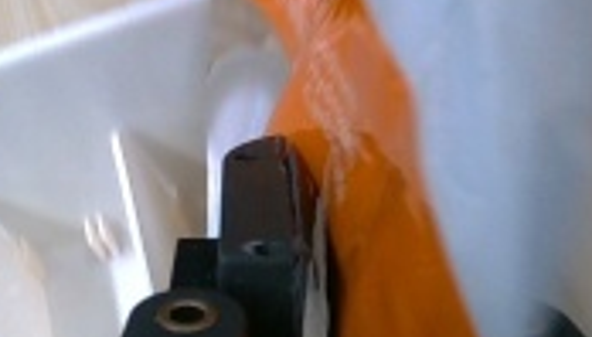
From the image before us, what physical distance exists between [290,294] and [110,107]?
12.1cm

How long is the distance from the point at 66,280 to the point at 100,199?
3.2cm

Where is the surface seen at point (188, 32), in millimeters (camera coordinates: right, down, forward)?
(-26, -33, 175)

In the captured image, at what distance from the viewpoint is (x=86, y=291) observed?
0.231 meters

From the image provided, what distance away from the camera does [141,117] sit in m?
0.194

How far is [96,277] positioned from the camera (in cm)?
23.3

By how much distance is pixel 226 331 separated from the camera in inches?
2.74

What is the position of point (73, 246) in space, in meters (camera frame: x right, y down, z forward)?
(-0.072, 0.025, 0.234)

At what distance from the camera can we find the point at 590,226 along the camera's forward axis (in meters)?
0.209

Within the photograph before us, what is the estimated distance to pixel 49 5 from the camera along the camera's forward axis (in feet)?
0.996

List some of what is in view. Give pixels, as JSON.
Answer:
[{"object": "pouch", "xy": [399, 124]}]

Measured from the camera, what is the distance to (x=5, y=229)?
21.4cm

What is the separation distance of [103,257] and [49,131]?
0.200 feet

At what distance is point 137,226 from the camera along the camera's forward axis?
0.572 feet
